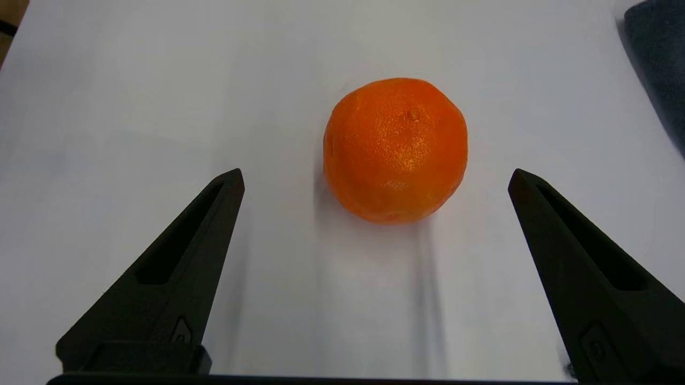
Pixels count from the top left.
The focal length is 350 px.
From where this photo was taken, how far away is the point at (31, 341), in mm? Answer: approx. 180 mm
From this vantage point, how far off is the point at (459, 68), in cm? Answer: approx. 26.9 cm
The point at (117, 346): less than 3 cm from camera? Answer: nope
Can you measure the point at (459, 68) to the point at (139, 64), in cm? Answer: approx. 24.4 cm
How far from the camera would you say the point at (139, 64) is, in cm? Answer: approx. 25.7 cm
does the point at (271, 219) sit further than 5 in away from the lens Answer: yep
